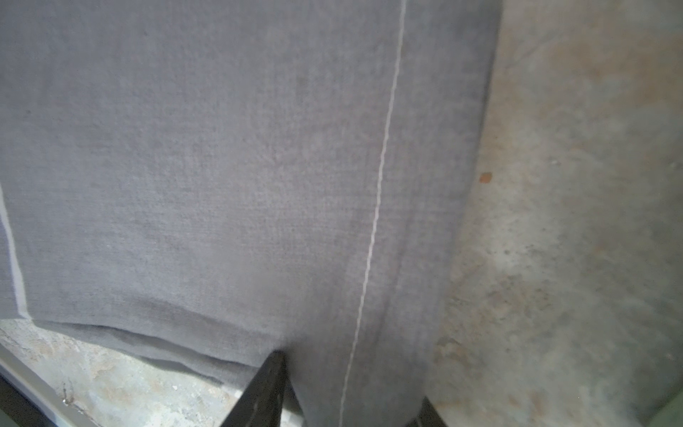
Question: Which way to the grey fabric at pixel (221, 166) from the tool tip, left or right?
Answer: left

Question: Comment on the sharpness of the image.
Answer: Somewhat soft and blurry in places

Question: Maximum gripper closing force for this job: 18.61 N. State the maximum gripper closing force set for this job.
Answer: 18.61 N

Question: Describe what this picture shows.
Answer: A grey cloth with pale stitched lines hangs or lies over a mottled, stained floor-like surface, with dark gripper fingers at the bottom edge.

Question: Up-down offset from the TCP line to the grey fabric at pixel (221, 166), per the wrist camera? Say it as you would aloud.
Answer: seven centimetres up

